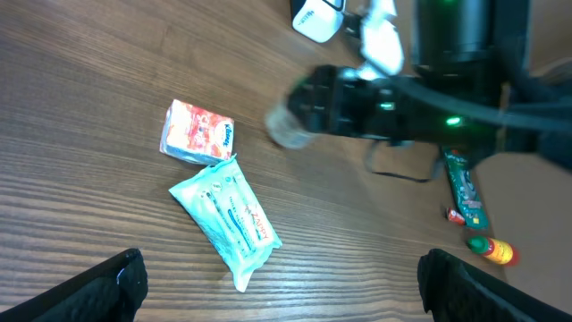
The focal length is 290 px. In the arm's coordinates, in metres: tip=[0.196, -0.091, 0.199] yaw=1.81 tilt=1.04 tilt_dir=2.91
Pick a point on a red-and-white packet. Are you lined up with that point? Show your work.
Red-and-white packet: pixel (197, 135)
Spot straight below the gripper: (133, 278)
Offset right in the picture: about 0.028 m
Offset up in the picture: about 0.140 m
Picture right, in the arm's axes = (cos(yaw), sin(yaw)) = (cos(1.81), sin(1.81)) = (-0.237, 0.972)
Picture up, in the arm's axes = (-sin(yaw), cos(yaw)) = (-0.972, -0.237)
Move = offset right * picture right + offset up * picture up = 0.028 * (-0.237, 0.972) + 0.140 * (-0.972, -0.237) = (-0.143, -0.006) m
Target = tip + move = (0.196, -0.091) + (-0.143, -0.006) = (0.053, -0.097) m
Distance to move = sqrt((-0.143)^2 + (-0.006)^2) = 0.143 m
Lined up (within 0.02 m)? 0.143 >= 0.02, so no
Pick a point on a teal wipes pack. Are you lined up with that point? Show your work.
Teal wipes pack: pixel (215, 196)
Spot straight below the gripper: (133, 278)
Offset right in the picture: about 0.055 m
Offset up in the picture: about 0.079 m
Picture right, in the arm's axes = (cos(yaw), sin(yaw)) = (cos(1.81), sin(1.81)) = (-0.237, 0.972)
Picture up, in the arm's axes = (-sin(yaw), cos(yaw)) = (-0.972, -0.237)
Move = offset right * picture right + offset up * picture up = 0.055 * (-0.237, 0.972) + 0.079 * (-0.972, -0.237) = (-0.090, 0.035) m
Target = tip + move = (0.196, -0.091) + (-0.090, 0.035) = (0.106, -0.056) m
Distance to move = sqrt((-0.090)^2 + 0.035^2) = 0.097 m
Lined up (within 0.02 m)? 0.097 >= 0.02, so no
